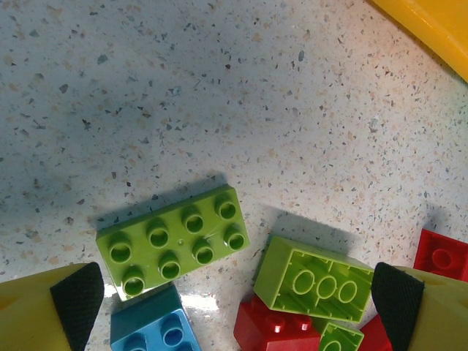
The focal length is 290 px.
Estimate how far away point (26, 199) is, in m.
0.111
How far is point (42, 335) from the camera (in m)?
0.066
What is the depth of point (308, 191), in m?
0.161
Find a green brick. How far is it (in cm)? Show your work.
Pixel: (148, 250)
Opposite edges: (108, 267), (241, 214)
Size in the image = √((241 − 108)² + (267 − 214)²) = 143 px
Actual size ≈ 6.2 cm
Depth = focal length × actual size ÷ size in the image = 290 × 6.2 ÷ 143 = 12.6 cm
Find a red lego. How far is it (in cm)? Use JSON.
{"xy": [262, 329], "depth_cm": 13.4}
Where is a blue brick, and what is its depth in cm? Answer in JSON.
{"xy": [153, 325], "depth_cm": 11.9}
